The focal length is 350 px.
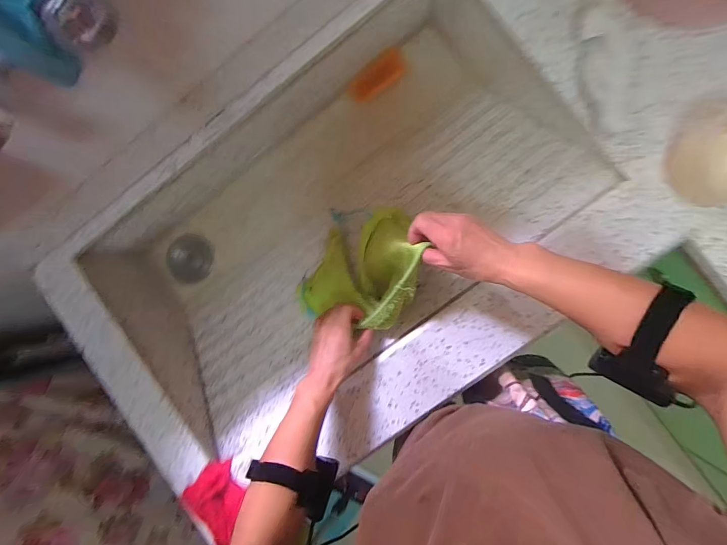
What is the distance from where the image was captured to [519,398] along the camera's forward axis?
48.1 cm

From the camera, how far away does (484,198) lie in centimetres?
58.8

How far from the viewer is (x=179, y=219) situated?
2.326 ft

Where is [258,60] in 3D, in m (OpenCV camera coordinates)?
(-0.155, -0.312, 0.517)

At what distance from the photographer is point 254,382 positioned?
622mm

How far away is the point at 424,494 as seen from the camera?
33.1cm

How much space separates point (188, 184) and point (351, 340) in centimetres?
42.4

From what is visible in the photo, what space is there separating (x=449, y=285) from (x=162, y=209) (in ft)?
1.76

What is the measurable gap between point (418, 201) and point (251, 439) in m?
0.50

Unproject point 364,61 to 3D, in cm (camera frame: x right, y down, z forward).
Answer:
(0.3, -42.9, 71.6)

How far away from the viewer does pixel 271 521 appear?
0.37 m

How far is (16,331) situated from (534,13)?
1.01 metres

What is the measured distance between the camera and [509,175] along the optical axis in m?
0.59

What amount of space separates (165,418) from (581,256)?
2.236 ft

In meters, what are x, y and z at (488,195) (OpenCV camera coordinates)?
(0.210, -0.129, 0.588)

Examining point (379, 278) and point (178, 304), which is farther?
point (178, 304)

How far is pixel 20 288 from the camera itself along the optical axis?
1.903ft

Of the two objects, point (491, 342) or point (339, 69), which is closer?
point (491, 342)

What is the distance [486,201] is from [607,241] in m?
0.18

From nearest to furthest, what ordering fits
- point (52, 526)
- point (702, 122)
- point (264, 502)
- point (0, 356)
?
point (264, 502) → point (702, 122) → point (52, 526) → point (0, 356)

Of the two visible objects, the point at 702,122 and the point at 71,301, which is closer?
the point at 702,122

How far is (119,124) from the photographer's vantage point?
0.49 m

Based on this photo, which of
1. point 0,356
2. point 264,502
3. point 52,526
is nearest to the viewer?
point 264,502
